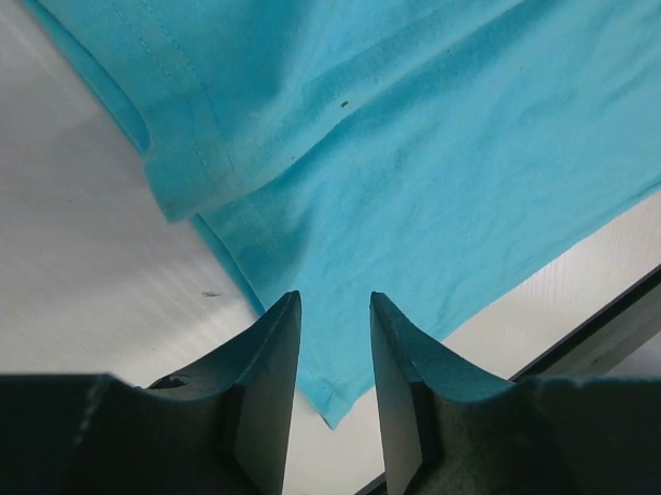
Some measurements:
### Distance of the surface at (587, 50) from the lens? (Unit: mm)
190 mm.

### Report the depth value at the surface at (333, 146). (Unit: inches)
6.0 in.

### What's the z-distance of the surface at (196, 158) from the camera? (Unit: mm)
108 mm.

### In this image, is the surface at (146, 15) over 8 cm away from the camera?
Yes.

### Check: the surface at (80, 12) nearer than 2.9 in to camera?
No.

